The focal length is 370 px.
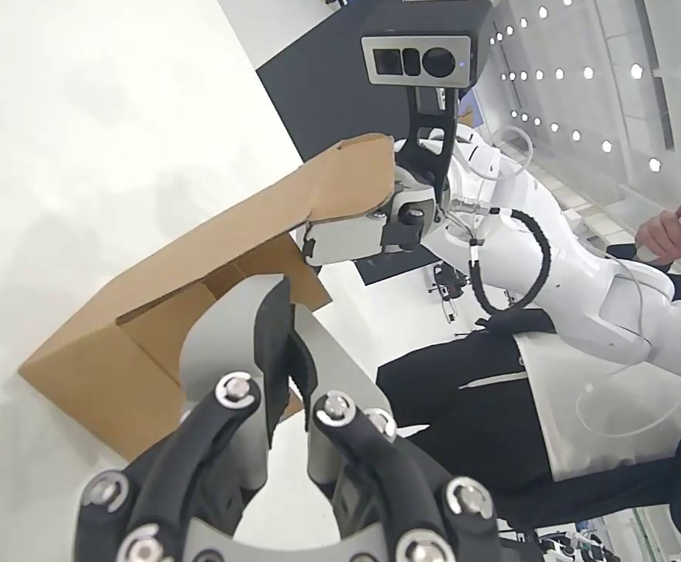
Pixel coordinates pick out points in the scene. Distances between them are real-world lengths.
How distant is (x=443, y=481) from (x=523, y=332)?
0.85 m

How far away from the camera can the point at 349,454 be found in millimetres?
77

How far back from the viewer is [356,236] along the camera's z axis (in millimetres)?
202

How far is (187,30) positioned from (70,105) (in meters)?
0.24

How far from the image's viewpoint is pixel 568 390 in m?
0.72

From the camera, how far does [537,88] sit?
22.350 ft

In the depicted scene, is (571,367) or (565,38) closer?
(571,367)

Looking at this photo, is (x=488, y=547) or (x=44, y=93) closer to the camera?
(x=488, y=547)

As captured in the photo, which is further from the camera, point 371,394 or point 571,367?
point 571,367

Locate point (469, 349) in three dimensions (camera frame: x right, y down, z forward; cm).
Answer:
(28.8, 15.5, 86.6)

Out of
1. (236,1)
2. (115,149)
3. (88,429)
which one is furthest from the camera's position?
(236,1)

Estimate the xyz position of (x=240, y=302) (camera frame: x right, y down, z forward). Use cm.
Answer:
(-2.8, 0.6, 10.0)

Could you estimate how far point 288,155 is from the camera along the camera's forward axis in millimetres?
541

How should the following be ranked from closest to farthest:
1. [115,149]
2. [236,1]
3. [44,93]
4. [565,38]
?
1. [44,93]
2. [115,149]
3. [236,1]
4. [565,38]

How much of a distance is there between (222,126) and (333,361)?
0.38 metres

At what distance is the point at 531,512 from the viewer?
0.70 meters

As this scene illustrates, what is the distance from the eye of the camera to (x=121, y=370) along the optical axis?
140 millimetres

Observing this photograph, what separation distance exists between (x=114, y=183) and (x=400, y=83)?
198mm

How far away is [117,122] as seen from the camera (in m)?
0.26

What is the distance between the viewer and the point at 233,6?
2363 mm

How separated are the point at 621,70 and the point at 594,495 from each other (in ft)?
21.64

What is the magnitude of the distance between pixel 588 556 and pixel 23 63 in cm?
732.6

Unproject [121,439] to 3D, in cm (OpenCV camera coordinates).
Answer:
(-11.0, 8.0, 16.6)
